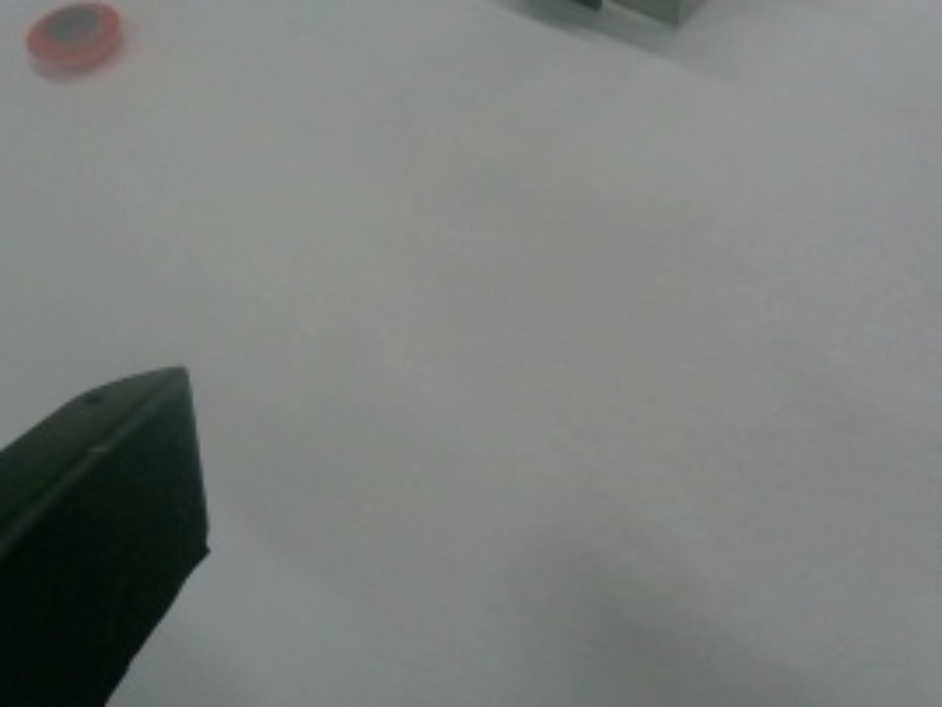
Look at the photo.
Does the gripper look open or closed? The gripper looks open, with its visible finger holding nothing.
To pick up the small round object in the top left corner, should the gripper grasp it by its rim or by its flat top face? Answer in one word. Rim
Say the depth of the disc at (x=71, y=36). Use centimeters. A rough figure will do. 24
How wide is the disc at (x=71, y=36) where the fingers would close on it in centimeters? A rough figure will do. 3
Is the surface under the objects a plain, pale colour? Yes, plain pale grey or white.
